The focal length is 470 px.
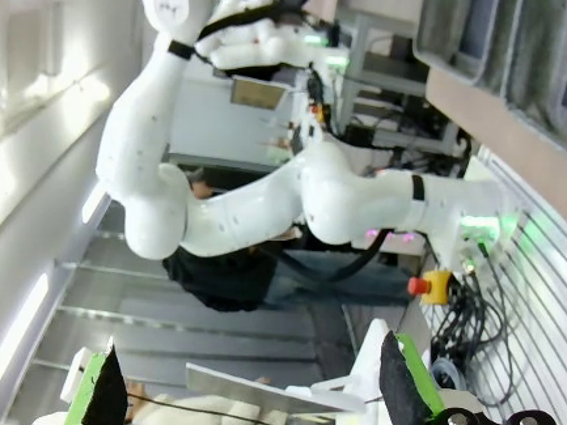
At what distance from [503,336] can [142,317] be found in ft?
11.774

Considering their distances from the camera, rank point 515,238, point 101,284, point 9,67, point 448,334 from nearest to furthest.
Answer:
point 515,238 < point 448,334 < point 9,67 < point 101,284

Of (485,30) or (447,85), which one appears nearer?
(485,30)

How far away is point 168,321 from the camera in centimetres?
399.7

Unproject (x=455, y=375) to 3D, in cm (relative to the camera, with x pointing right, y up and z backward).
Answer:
(35.7, -33.0, -90.3)

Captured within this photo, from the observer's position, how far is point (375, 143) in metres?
2.496

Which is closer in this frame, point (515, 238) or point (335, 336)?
point (515, 238)

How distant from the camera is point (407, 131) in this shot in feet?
8.474

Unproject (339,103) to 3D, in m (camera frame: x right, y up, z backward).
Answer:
(0.282, 0.532, -2.311)

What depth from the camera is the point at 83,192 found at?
13.748 ft

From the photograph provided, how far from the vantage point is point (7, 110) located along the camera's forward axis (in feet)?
8.965

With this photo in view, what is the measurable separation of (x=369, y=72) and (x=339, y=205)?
1634 mm

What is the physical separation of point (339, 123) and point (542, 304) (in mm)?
1763

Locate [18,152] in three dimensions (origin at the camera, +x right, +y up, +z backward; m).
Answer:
(-1.785, 0.424, -2.899)

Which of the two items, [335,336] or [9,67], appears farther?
[335,336]

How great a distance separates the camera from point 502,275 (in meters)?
0.852

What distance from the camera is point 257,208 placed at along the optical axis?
2.752ft

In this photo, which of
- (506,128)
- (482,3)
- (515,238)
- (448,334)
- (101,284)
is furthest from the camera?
(101,284)

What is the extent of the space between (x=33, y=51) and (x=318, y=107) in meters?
2.082

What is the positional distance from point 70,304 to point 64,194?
3.149ft

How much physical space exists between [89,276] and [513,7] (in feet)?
13.857

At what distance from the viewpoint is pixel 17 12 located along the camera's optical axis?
265.0 centimetres

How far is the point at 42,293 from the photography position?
133.73 inches
